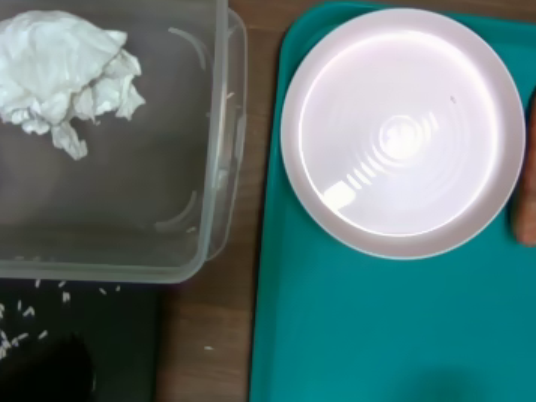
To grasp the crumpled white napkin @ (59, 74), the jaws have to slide left.
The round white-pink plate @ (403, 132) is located 30.2 centimeters from the end effector's fingertips.
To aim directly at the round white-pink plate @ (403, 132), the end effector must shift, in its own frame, down.
